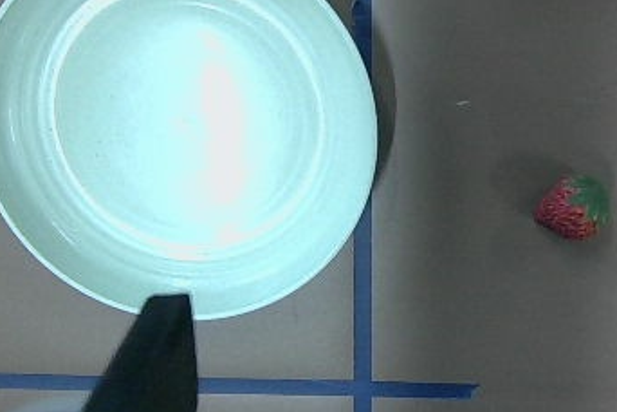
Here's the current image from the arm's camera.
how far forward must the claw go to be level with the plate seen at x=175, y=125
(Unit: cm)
approx. 26.2 centimetres

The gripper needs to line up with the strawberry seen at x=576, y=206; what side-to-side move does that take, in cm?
right: 7.5 centimetres

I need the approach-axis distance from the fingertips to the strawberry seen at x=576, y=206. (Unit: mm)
approx. 241 millimetres

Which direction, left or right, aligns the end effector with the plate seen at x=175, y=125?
left

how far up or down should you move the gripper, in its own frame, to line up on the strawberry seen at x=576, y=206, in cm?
down: 5.8 centimetres

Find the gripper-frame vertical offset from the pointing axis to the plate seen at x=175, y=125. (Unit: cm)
down: 2.4 centimetres

